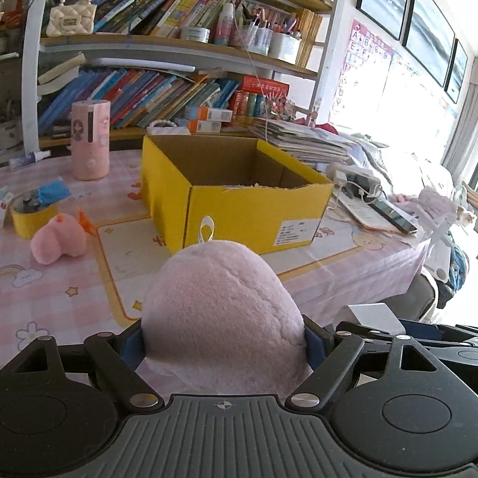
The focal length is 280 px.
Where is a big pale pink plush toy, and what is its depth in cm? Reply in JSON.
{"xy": [221, 313], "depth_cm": 10.8}
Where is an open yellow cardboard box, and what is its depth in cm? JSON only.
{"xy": [254, 206], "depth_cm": 34.1}
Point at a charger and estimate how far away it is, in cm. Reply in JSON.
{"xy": [340, 178], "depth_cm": 68.5}
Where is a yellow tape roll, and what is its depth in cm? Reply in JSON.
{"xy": [32, 217], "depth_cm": 32.1}
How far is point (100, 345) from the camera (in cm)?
8.6
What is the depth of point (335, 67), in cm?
113.3
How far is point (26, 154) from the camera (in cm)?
51.8
